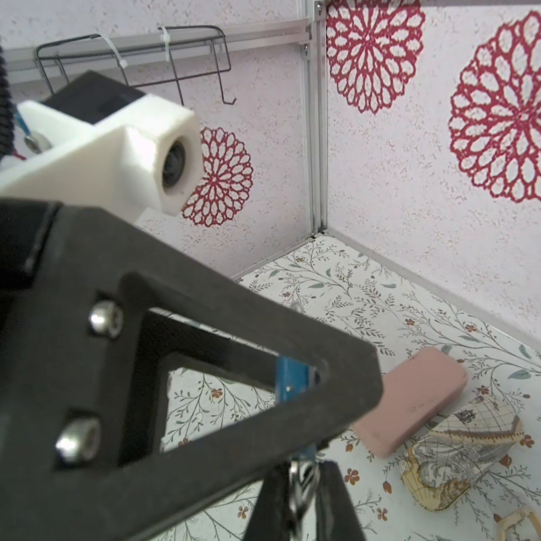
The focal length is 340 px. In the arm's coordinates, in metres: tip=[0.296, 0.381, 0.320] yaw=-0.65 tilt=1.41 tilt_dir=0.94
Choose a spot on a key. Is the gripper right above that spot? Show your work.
Key: pixel (296, 505)
Where the gripper would land: (300, 481)
Error right in the picture ~ 0.000 m
Error up in the picture ~ -0.010 m
Picture right, in the arm's axes = (cos(yaw), sin(yaw)) = (cos(-0.65), sin(-0.65)) = (0.796, -0.605)
Picture up, in the arm's axes = (-sin(yaw), cos(yaw)) = (0.605, 0.796)
Move = error right * picture right + error up * picture up = 0.000 * (0.796, -0.605) + (-0.010) * (0.605, 0.796) = (-0.006, -0.008) m
Target = tip + move = (0.296, 0.381) + (-0.006, -0.008) = (0.290, 0.373) m
Distance to move = sqrt((-0.006)**2 + (-0.008)**2) = 0.010 m
Lined up (within 0.02 m)? 0.010 < 0.02, so yes
